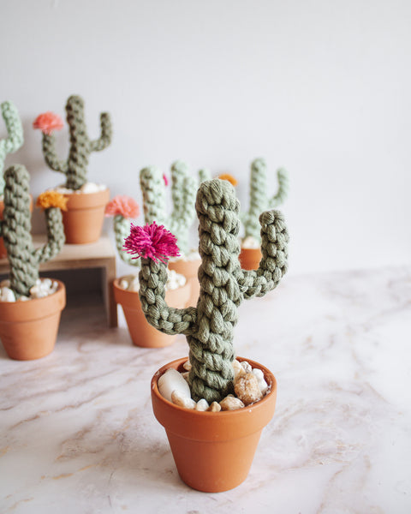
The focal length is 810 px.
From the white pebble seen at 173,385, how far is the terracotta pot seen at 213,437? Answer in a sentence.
From the white pebble seen at 173,385 to the terracotta pot seen at 213,437 it is 4.3cm.

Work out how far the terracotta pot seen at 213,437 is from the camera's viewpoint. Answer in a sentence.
The range from the camera to the terracotta pot seen at 213,437 is 45.0cm.

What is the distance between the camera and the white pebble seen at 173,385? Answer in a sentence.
From the lens, the white pebble seen at 173,385 is about 47.6cm away.

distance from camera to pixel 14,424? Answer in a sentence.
The z-distance from the camera to pixel 14,424 is 54.2cm.

